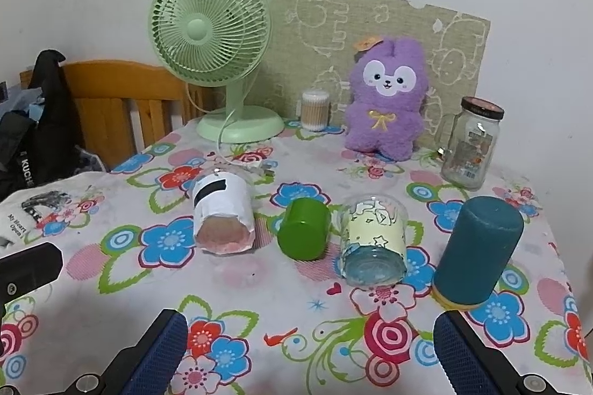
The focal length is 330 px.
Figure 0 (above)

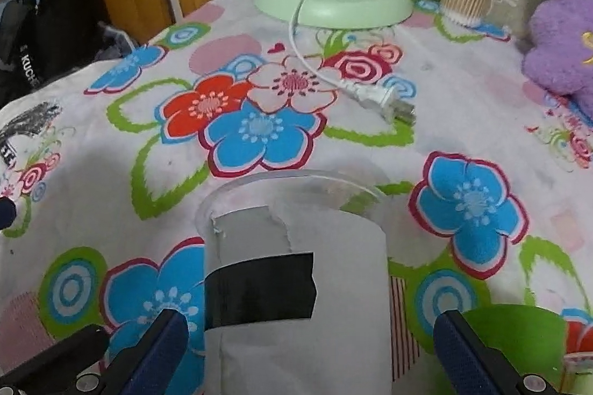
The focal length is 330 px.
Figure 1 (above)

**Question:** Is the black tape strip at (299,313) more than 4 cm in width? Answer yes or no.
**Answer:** No

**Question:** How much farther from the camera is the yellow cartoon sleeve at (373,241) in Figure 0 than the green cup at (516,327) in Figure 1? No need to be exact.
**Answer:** 19 cm

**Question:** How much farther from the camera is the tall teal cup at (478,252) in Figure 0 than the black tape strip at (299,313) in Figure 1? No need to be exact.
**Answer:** 18 cm

